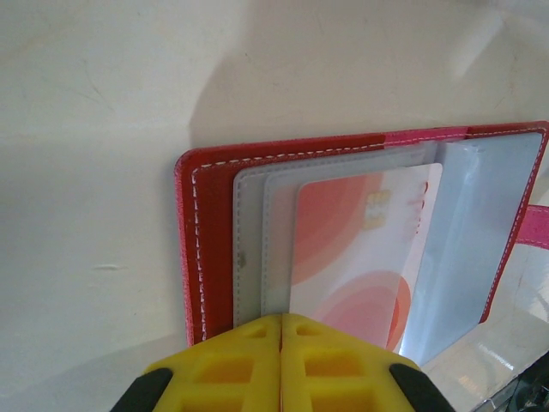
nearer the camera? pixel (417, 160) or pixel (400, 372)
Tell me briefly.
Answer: Closer: pixel (400, 372)
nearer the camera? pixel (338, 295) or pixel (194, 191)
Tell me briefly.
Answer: Closer: pixel (194, 191)
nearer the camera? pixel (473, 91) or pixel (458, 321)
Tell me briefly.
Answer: Closer: pixel (473, 91)
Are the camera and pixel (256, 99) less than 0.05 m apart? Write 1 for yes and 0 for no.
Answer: 0
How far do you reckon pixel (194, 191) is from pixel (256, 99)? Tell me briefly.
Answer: About 0.024 m apart.
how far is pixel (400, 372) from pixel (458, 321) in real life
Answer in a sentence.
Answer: That's roughly 0.110 m.
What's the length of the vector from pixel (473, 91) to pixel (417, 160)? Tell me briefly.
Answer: ~0.035 m
